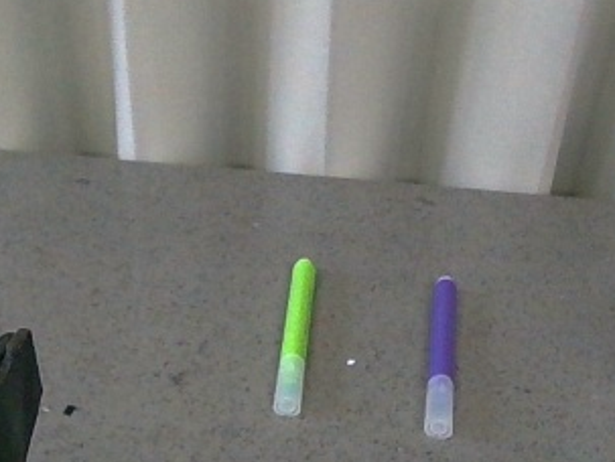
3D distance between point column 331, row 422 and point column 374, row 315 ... 10.3 centimeters
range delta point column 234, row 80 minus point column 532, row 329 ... 13.4 centimeters
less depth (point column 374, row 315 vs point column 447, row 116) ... point column 374, row 315
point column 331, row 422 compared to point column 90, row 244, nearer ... point column 331, row 422
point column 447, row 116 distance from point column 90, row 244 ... 30.6 centimeters
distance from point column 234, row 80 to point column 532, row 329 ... 31.2 centimeters
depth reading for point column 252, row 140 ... 70.6 centimeters
